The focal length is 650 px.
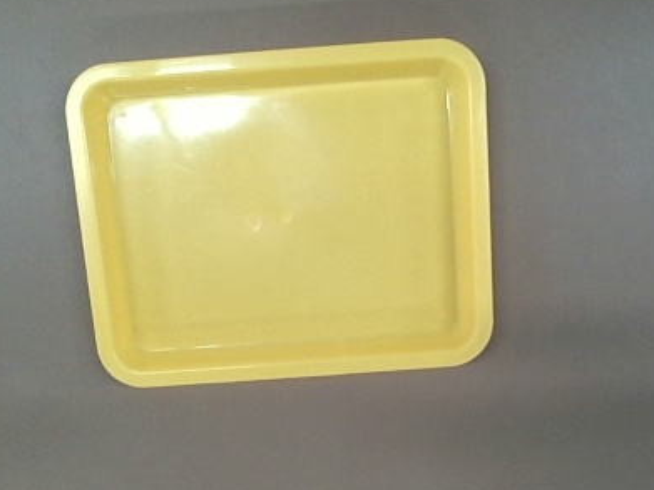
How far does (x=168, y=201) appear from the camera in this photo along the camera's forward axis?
0.558 metres

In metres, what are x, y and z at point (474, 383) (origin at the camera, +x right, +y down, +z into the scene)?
(0.131, 0.124, 0.568)

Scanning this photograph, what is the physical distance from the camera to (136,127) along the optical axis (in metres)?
0.553

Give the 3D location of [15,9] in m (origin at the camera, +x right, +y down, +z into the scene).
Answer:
(-0.255, -0.192, 0.547)

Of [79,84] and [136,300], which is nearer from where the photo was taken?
[79,84]

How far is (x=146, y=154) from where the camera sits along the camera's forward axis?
0.554 m

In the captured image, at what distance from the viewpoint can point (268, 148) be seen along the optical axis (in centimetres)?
55.3

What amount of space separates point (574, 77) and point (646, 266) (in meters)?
0.173

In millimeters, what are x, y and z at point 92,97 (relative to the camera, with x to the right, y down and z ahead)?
(-188, -117, 531)

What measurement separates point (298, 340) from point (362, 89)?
0.722 ft

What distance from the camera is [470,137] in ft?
1.743

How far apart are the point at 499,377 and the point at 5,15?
20.37 inches

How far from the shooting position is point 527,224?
1.825ft

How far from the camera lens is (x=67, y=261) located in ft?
1.850

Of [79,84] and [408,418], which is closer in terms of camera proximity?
[79,84]

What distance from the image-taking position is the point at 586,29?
21.34 inches

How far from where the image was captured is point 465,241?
1.798 ft

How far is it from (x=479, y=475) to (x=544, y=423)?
0.249 feet

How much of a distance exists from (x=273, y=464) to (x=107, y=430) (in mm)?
153

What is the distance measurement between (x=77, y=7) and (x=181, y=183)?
0.163 m

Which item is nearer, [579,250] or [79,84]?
[79,84]
